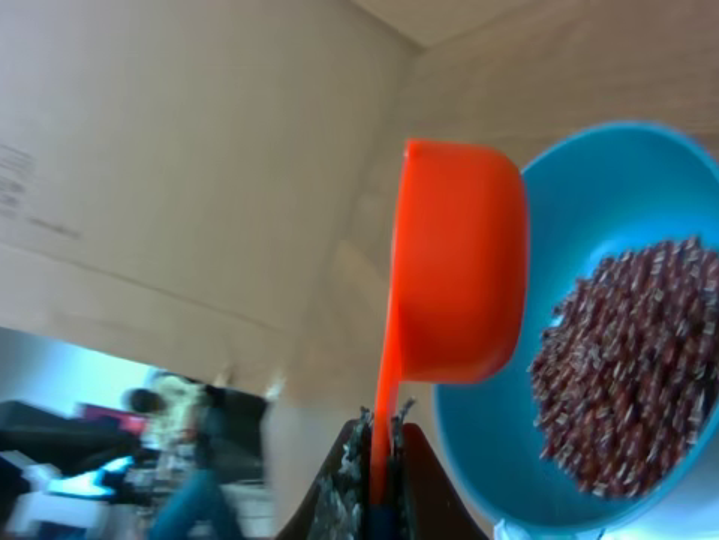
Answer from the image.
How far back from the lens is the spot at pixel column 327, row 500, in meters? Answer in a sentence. Seen from the camera, the spot at pixel column 327, row 500 lies at a depth of 0.063 meters.
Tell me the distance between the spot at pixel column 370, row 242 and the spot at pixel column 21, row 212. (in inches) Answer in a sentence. Taking depth into account, the spot at pixel column 370, row 242 and the spot at pixel column 21, row 212 are 23.4 inches apart.
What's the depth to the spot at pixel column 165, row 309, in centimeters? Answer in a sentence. The estimated depth of the spot at pixel column 165, row 309 from the camera is 96.2 centimeters.
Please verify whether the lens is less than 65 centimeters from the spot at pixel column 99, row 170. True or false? False
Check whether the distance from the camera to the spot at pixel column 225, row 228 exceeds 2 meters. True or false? False
